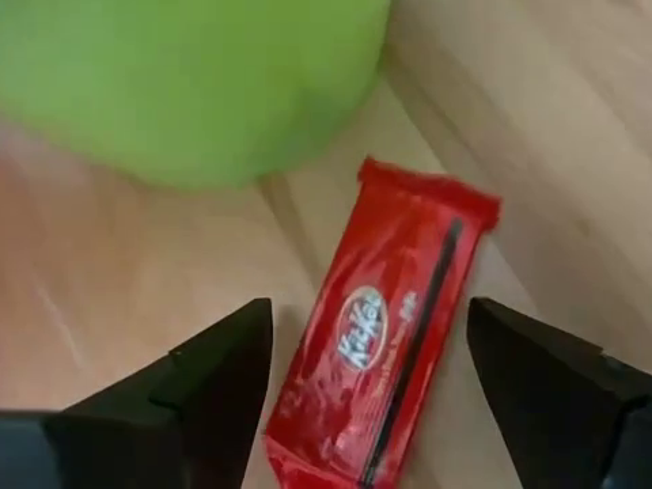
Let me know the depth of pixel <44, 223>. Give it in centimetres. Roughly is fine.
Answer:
14 centimetres
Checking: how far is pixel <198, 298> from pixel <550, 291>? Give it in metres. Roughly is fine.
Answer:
0.10 metres
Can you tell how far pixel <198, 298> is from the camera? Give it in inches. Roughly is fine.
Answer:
5 inches
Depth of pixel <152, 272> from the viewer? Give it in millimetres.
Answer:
134 millimetres
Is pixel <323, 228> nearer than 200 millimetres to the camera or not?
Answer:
Yep
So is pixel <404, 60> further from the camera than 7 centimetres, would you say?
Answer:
Yep
